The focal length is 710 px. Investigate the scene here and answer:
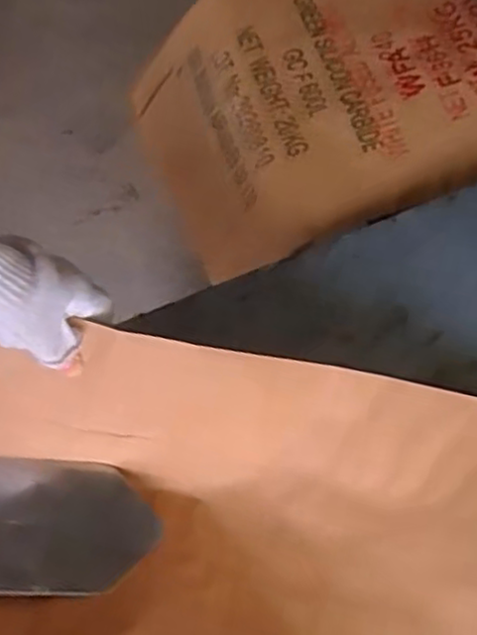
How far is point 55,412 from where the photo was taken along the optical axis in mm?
530

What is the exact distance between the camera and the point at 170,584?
0.525 metres

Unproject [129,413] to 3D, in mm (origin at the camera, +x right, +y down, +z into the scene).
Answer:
(-82, 72, 544)

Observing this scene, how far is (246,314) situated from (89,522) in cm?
26.3

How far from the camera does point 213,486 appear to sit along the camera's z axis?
1.896ft

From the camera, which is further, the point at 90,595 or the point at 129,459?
the point at 129,459

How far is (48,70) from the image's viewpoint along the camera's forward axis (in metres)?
1.495

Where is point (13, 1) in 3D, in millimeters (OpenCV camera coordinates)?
(-490, -692, 1529)

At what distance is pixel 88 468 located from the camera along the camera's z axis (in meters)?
0.562

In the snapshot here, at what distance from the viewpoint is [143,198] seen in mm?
1290

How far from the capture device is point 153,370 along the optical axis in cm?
53.4

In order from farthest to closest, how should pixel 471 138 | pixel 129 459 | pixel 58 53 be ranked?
1. pixel 58 53
2. pixel 471 138
3. pixel 129 459

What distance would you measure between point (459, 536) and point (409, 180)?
385 mm

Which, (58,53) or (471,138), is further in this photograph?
(58,53)

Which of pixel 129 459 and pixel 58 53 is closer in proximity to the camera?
pixel 129 459

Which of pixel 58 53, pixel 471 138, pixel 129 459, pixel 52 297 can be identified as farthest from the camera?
pixel 58 53

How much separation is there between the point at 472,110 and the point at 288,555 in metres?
0.536

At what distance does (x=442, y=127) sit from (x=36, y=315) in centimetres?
53.6

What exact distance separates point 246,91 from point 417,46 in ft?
0.690

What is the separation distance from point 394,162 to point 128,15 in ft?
3.102

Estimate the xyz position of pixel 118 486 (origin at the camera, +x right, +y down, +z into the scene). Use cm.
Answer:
(-9.2, 12.9, 55.7)

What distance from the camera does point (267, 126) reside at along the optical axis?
0.817m

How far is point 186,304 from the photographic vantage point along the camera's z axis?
71.1cm
